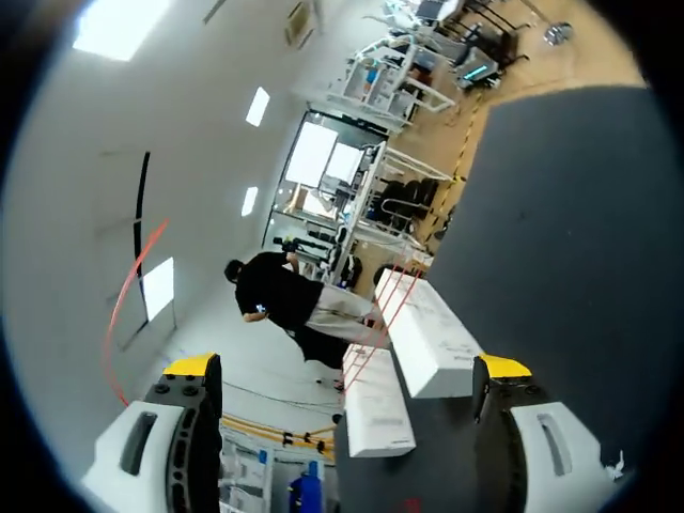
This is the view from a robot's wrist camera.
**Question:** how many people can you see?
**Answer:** Just one.

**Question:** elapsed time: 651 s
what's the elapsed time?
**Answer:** 651 s

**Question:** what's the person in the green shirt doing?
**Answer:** The shirt is black, not green; they're standing by the table.

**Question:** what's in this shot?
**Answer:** A tilted fisheye view of a workshop, with two gripper jaws in front of white boxes on a dark surface and a person in a black top standing behind.

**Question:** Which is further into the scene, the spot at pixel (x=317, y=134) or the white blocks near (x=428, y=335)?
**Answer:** The spot at pixel (x=317, y=134)

